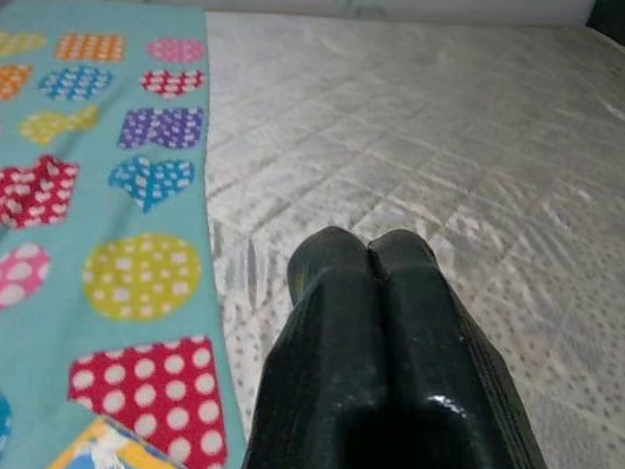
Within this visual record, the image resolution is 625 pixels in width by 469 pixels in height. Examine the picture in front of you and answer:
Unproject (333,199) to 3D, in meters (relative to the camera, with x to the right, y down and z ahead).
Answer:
(0.031, -0.051, 0.707)

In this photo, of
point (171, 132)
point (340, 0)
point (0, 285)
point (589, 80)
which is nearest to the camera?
point (0, 285)

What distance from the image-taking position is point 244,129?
2.736ft

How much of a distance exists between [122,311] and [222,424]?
0.561 ft

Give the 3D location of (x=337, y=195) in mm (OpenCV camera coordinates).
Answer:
(38, -58, 715)

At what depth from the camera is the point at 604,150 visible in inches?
35.54

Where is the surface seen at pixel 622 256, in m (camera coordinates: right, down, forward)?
(0.437, 0.031, 0.662)

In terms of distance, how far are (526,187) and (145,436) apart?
657 millimetres

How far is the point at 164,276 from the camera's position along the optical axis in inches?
22.17

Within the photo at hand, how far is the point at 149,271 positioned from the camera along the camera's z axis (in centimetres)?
56.5

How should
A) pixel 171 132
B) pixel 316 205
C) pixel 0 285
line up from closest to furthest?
pixel 0 285 < pixel 316 205 < pixel 171 132

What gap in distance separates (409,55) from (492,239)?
0.67m

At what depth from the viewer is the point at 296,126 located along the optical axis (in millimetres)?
858

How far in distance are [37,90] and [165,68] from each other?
0.771ft

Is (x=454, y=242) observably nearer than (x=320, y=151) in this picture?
Yes

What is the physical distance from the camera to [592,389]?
0.49 meters

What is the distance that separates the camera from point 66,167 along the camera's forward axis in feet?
2.29

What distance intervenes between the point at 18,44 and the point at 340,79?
0.65 m

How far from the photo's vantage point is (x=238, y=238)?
626 mm

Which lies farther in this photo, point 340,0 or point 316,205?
point 340,0

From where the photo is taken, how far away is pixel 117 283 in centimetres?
54.7

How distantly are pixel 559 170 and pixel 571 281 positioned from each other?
291 mm

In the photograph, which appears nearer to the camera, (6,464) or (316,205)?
(6,464)
